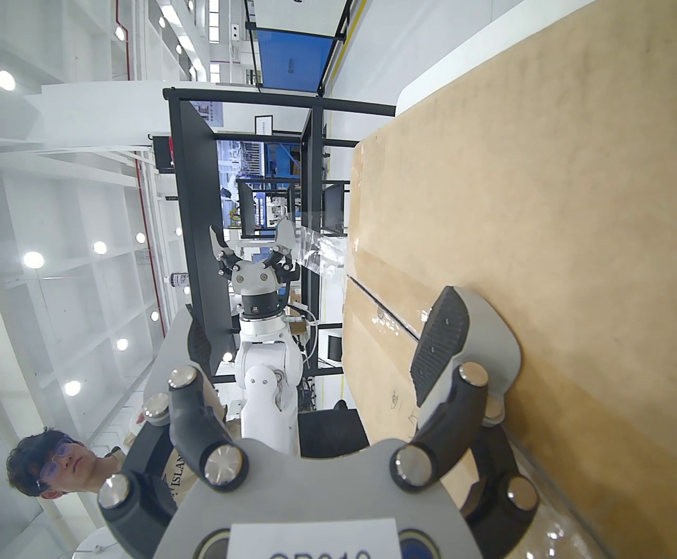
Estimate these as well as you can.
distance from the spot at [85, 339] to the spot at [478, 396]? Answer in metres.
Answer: roughly 5.35 m
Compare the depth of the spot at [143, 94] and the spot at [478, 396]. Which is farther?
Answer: That's the spot at [143, 94].
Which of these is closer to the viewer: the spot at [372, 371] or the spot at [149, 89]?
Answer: The spot at [372, 371] is closer to the camera.
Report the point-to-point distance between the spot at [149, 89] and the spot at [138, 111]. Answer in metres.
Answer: Estimated: 0.31 m.
